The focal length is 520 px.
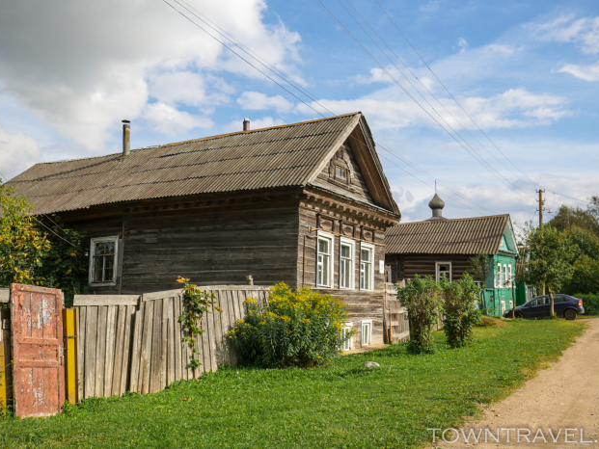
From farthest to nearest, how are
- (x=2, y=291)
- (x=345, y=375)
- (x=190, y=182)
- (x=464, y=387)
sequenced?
(x=190, y=182)
(x=345, y=375)
(x=464, y=387)
(x=2, y=291)

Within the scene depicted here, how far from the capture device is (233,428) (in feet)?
21.4

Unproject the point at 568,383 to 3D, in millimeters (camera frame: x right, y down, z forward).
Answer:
(4901, 2907, 9511)

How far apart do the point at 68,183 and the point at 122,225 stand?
17.3 ft

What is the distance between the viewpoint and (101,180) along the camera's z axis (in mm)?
19507

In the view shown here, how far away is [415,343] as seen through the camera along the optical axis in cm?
1379

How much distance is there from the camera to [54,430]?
6.43m

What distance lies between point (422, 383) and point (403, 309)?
10941 mm

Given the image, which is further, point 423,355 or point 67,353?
point 423,355

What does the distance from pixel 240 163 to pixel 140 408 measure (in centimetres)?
1035

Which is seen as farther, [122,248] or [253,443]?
[122,248]

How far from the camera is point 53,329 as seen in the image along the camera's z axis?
760cm

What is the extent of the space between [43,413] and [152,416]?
152 cm

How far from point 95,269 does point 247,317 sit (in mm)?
8141

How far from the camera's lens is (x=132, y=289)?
16.5 m

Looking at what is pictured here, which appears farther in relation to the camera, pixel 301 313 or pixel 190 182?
pixel 190 182

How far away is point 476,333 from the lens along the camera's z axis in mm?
18963

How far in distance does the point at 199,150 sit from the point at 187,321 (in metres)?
10.8

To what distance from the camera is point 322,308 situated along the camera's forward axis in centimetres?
1193

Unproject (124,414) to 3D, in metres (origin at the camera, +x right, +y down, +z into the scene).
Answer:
(-2.42, 2.64, 7.25)

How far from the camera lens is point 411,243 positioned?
3474cm

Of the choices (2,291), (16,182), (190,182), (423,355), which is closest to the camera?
(2,291)

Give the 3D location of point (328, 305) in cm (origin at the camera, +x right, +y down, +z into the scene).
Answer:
(67, 189, 1215)
